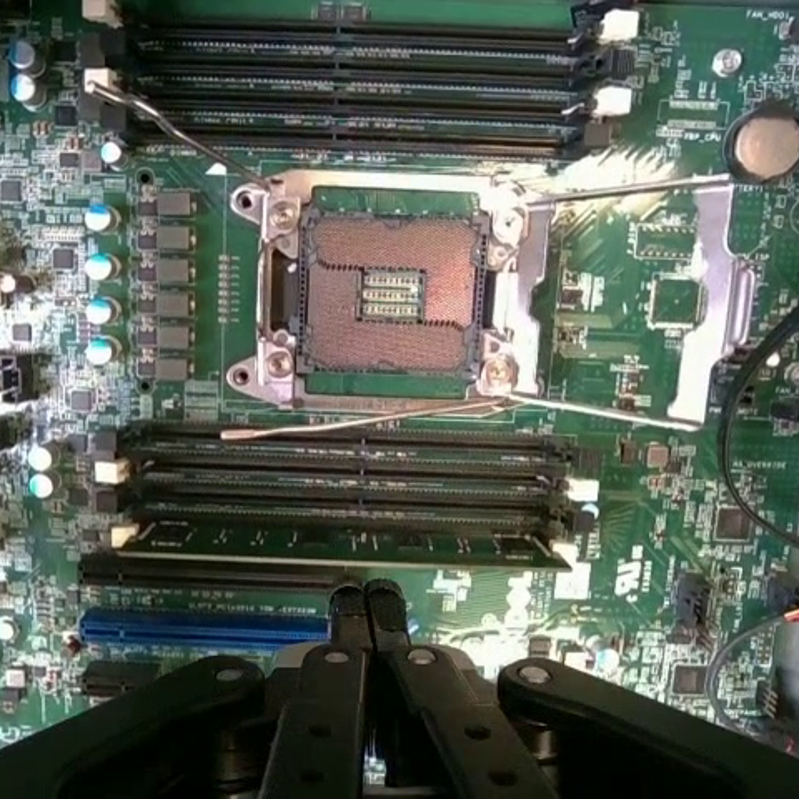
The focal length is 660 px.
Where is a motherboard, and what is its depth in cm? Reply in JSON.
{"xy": [651, 302], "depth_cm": 21.0}
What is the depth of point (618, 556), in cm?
22.4
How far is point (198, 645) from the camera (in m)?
0.22
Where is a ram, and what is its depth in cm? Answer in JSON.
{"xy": [342, 541], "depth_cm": 20.7}
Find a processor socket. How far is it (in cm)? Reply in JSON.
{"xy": [390, 290], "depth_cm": 21.0}
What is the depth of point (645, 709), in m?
0.09
